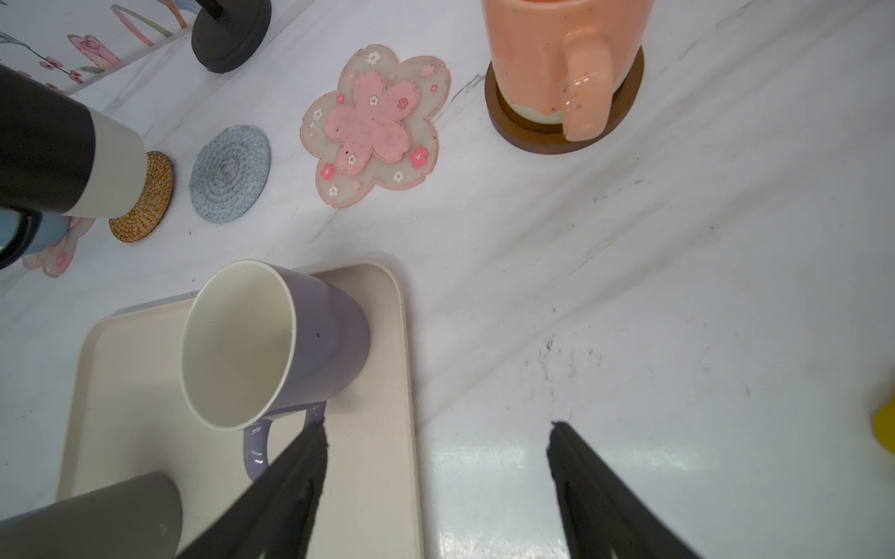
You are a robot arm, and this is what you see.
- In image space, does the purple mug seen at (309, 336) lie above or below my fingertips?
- Above.
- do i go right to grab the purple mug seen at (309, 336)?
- No.
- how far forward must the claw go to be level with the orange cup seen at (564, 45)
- 11.4 cm.
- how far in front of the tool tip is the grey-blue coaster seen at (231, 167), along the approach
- 28.0 cm.
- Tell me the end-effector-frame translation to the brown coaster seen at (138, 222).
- Left 34.2 cm, down 3.6 cm and forward 28.8 cm.
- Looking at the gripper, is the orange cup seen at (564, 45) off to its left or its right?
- Right.
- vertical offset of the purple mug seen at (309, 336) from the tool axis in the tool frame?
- Down 2.4 cm.
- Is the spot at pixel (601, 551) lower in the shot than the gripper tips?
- Yes.
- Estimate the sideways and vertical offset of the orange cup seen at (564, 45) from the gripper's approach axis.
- Right 6.3 cm and up 10.7 cm.
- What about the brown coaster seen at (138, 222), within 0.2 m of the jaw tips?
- No.
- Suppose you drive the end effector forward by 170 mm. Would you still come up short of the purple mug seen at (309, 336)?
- No.
